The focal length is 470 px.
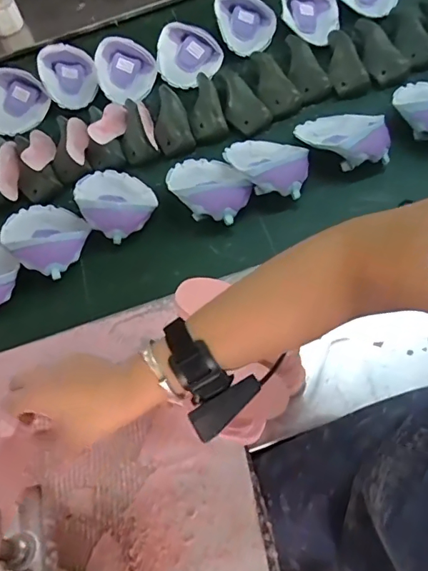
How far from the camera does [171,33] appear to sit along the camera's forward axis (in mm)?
975

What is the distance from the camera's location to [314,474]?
0.555 meters

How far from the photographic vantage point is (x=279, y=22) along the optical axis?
0.997m

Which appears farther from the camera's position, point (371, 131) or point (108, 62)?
point (108, 62)

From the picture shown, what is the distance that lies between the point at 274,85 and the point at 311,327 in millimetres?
624

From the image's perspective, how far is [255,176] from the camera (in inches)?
29.88

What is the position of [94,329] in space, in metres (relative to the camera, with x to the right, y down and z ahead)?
(-0.179, 0.064, 0.705)

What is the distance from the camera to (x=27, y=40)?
3.923 ft

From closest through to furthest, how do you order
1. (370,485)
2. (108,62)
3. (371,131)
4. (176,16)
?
(370,485) → (371,131) → (108,62) → (176,16)

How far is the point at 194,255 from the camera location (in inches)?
30.30

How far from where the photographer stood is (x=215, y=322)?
42.9 centimetres

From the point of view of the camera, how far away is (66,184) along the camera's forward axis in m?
0.863

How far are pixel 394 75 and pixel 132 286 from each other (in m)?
0.660

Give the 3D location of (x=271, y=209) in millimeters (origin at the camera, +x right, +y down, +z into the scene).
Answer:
(96, -130, 785)

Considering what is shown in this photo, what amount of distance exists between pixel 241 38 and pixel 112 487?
2.969 feet

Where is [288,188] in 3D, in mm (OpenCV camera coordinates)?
(121, -161, 767)

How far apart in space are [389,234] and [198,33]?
0.816 metres

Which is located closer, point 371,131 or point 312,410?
point 312,410

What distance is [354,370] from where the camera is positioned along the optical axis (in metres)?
0.623

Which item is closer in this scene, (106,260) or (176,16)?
(106,260)

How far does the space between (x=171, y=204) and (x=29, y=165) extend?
27.6cm

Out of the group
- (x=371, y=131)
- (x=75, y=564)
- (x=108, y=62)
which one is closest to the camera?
(x=75, y=564)

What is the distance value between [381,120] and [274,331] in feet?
1.789
